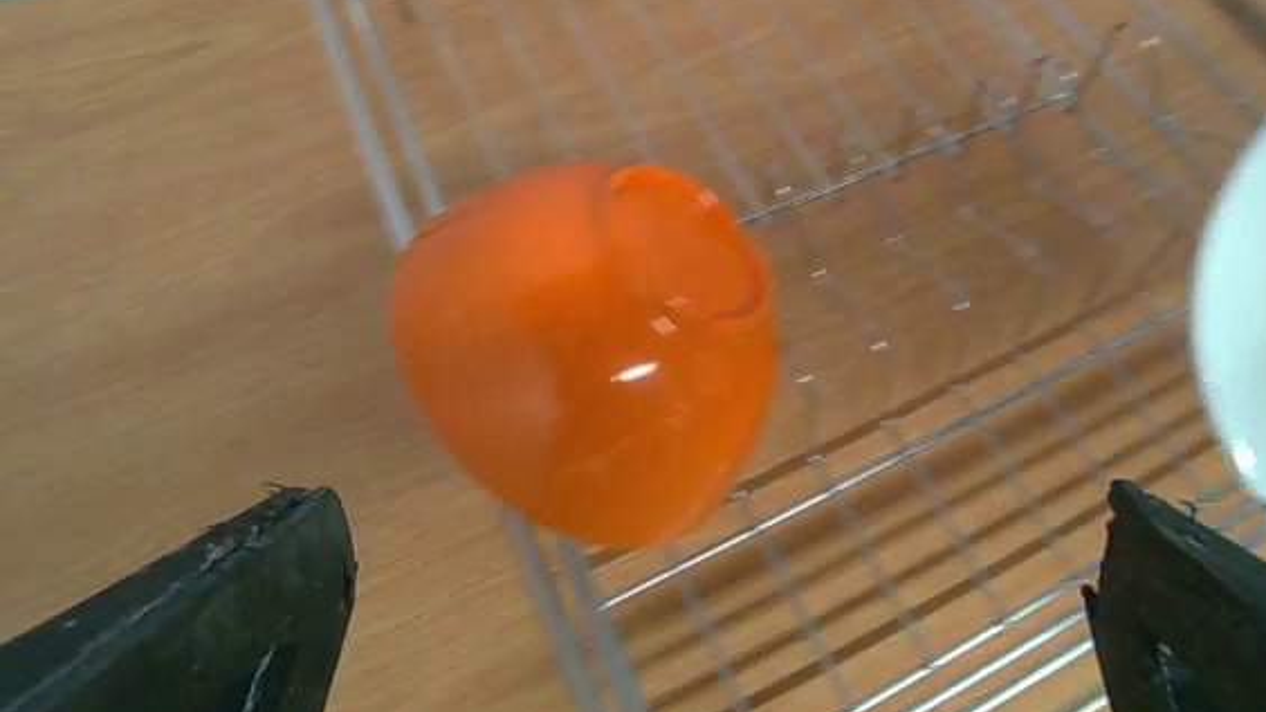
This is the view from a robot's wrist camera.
- check: width of the orange bowl < 5.1 centimetres? (Y/N)
= N
